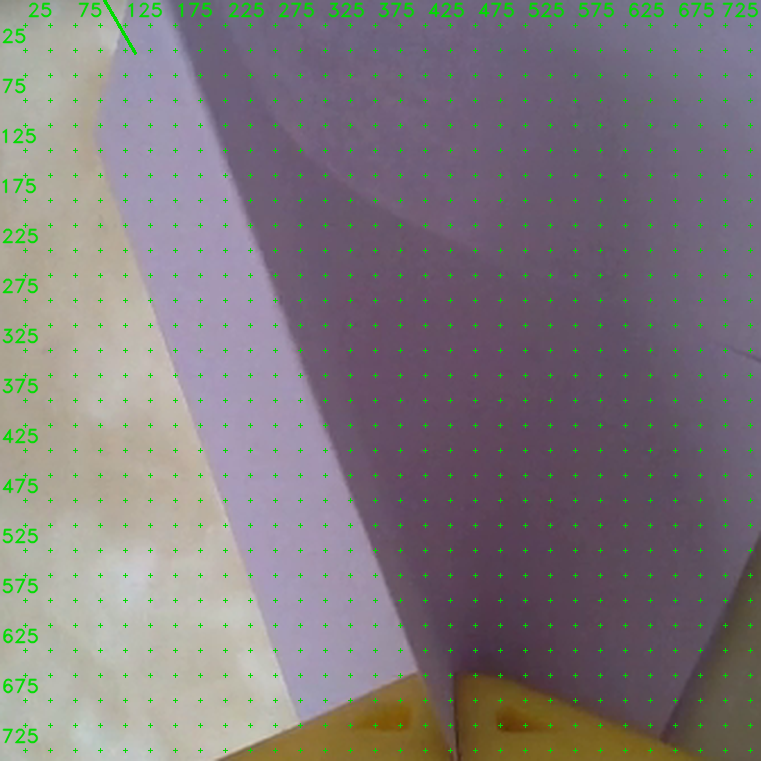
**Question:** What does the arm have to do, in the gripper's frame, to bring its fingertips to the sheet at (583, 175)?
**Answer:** Right: 13 millimeters, then up: 53 millimeters, then forward: 18 millimeters

